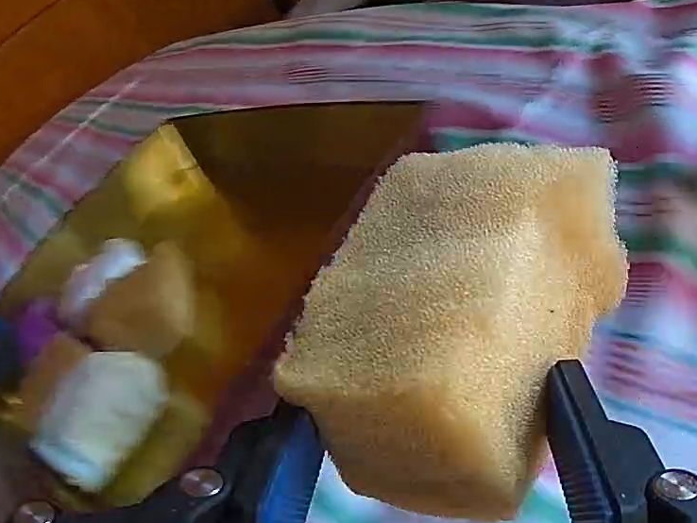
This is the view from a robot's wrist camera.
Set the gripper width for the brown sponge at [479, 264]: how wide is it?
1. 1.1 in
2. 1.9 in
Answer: 2
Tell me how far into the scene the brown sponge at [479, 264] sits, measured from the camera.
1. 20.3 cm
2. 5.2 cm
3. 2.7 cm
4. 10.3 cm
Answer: 4
